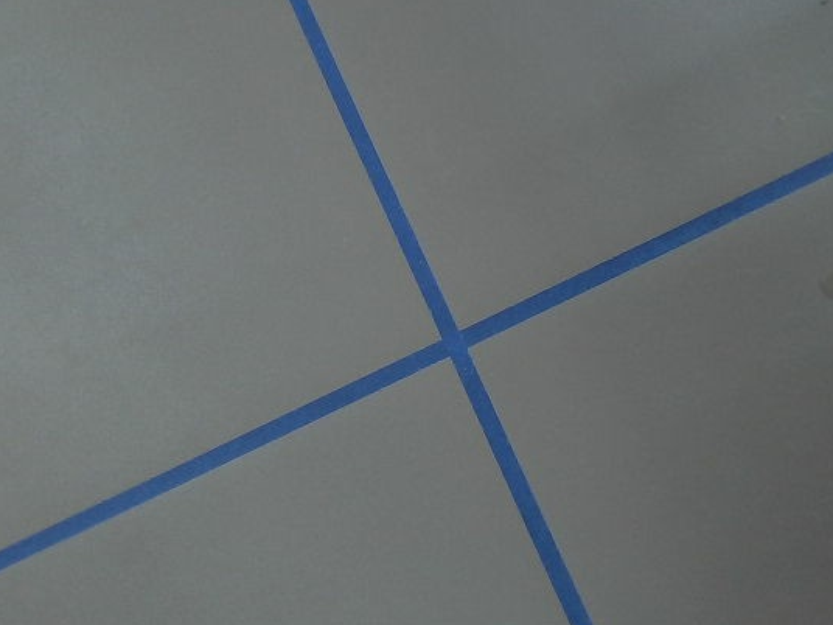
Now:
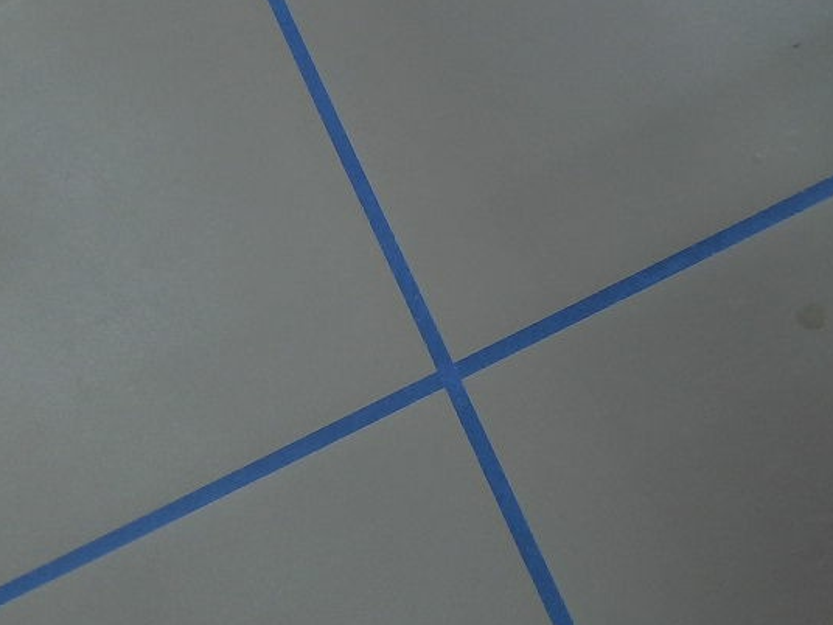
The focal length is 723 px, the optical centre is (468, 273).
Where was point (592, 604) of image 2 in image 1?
[602, 581]
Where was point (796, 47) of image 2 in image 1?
[824, 3]
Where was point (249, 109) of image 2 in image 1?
[246, 63]
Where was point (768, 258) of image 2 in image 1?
[791, 225]
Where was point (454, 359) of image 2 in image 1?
[460, 327]
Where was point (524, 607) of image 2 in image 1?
[531, 583]
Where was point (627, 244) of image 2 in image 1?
[642, 209]
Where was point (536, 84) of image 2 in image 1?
[549, 40]
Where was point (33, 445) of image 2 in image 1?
[18, 412]
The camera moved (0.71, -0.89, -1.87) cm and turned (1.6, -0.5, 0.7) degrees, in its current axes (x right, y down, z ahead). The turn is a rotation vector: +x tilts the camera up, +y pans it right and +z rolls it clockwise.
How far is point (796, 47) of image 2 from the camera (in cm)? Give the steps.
In image 1: (824, 3)
Lens distortion: small
With the camera's turn undone = (824, 3) rotated by (-1.6, 0.5, -0.7) degrees = (825, 20)
Parallax in x = 825 - 796 = 29 px
Pixels from centre = 825 - 468 = 357 px
Depth = (focal length · move right - pixels from centre · move ahead) / parallax = (723 · 0.71 - 357 · (-1.87)) / 29 = (513.33 - (-667.59)) / 29 = 1180.92 / 29 = 40.7 cm
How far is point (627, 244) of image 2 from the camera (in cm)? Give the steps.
In image 1: (642, 209)
Lens distortion: small
With the camera's turn undone = (642, 209) rotated by (-1.6, 0.5, -0.7) degrees = (648, 227)
Parallax in x = 648 - 627 = 21 px
Pixels from centre = 648 - 468 = 180 px
Depth = (focal length · move right - pixels from centre · move ahead) / parallax = (723 · 0.71 - 180 · (-1.87)) / 21 = (513.33 - (-336.6)) / 21 = 849.93 / 21 = 40.5 cm
